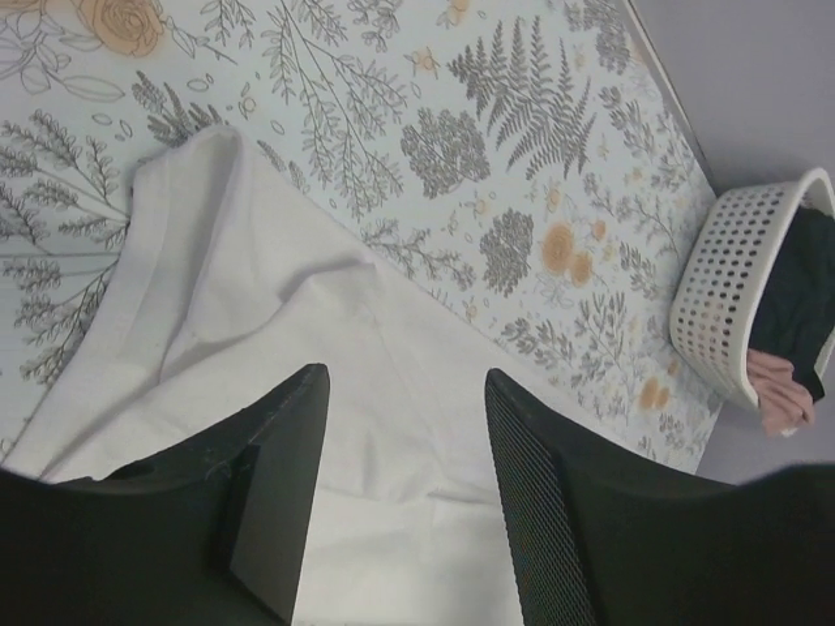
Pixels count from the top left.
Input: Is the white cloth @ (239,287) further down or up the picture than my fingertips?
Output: up
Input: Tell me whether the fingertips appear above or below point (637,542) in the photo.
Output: above
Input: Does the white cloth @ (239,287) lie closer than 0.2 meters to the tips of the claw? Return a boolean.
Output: true
